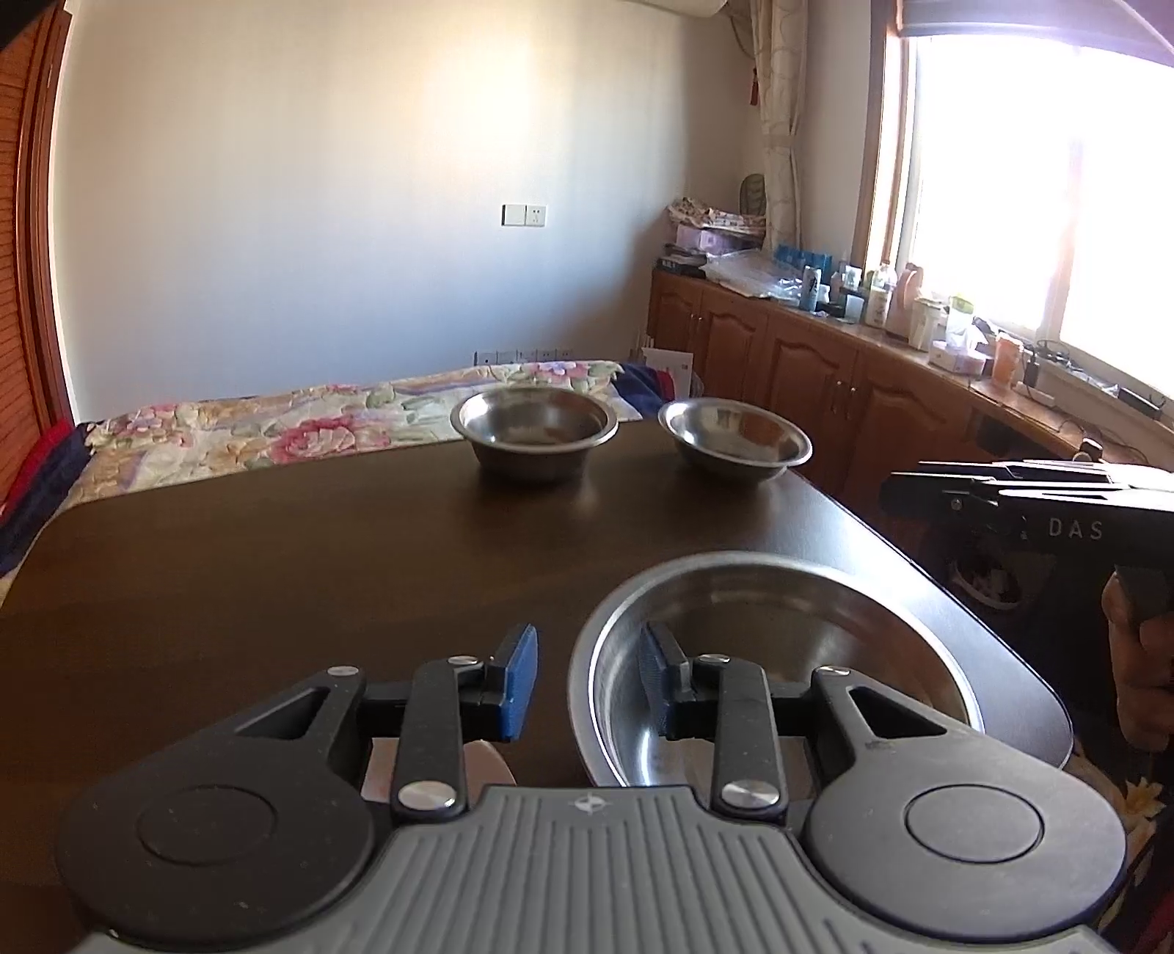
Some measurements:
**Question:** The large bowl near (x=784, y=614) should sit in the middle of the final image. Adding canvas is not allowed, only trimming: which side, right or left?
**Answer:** left

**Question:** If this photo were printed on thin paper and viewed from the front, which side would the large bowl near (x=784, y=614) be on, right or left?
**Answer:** right

